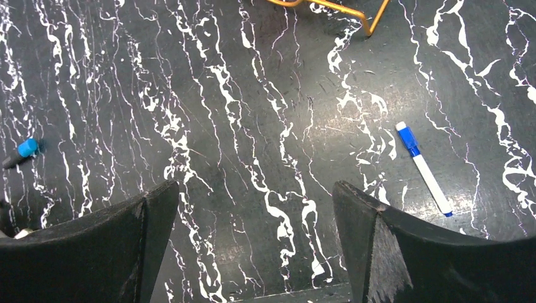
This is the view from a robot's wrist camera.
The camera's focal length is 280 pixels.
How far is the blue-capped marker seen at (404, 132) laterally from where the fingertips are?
6.2 inches to the right
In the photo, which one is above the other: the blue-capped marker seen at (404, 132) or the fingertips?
the blue-capped marker seen at (404, 132)
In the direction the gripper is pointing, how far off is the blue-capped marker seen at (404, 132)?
approximately 4.8 inches
